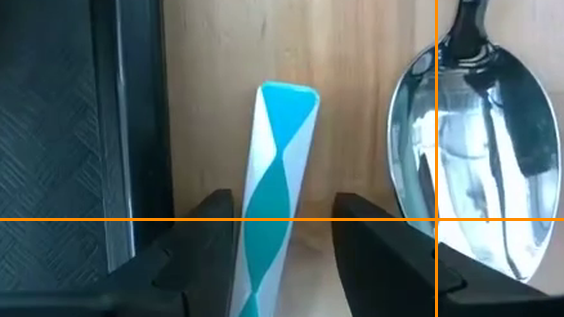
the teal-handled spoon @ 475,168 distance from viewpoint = 4.0 in
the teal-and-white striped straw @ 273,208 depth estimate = 4.0 in
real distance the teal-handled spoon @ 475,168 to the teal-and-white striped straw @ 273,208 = 1.9 in
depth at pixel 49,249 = 4.1 in
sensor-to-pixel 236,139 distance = 4.1 in
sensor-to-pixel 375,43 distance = 3.9 in
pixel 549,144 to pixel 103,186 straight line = 4.2 in
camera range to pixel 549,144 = 4.0 in
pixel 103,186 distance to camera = 4.0 in
